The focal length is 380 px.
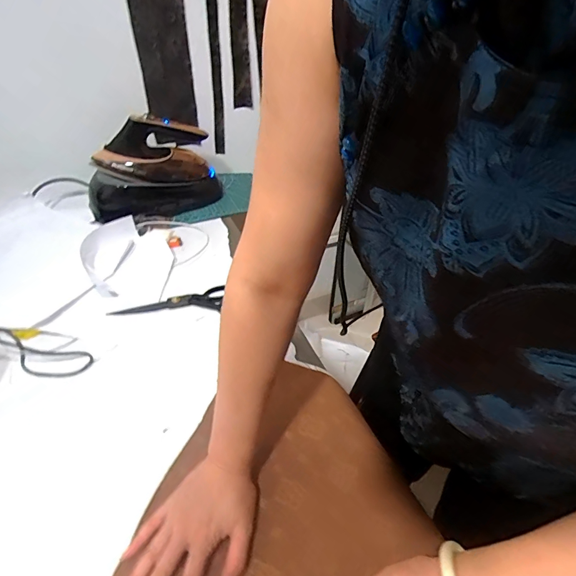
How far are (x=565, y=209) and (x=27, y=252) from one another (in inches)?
37.64

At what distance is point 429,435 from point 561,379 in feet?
0.904

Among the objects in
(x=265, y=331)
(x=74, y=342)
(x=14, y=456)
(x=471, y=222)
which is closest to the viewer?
(x=471, y=222)

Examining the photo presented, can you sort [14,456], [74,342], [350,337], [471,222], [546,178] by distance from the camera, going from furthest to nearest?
1. [350,337]
2. [74,342]
3. [14,456]
4. [471,222]
5. [546,178]

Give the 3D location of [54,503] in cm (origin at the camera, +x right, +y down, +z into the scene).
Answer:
(-31.2, 28.8, 51.0)

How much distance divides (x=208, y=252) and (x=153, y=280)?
0.129 meters

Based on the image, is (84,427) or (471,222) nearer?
(471,222)

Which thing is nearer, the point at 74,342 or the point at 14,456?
the point at 14,456

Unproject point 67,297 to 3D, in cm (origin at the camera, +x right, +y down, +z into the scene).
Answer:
(-55.1, 2.3, 95.7)

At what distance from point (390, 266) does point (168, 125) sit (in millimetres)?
814

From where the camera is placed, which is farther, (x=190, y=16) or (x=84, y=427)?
(x=190, y=16)

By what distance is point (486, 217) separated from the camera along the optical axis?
0.167 metres

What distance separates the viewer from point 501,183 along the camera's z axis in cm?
15.5

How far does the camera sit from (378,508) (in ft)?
1.438

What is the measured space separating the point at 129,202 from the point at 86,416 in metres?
0.476

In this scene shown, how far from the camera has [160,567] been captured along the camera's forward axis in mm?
394

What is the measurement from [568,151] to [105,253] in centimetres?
78.6

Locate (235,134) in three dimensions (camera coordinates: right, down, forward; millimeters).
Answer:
(-142, -414, 1031)

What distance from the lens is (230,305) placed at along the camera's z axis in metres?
0.393

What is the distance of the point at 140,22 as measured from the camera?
2.590ft

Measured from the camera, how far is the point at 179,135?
943mm

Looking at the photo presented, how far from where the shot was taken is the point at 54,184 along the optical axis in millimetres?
872

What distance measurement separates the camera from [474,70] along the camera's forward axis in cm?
15.2
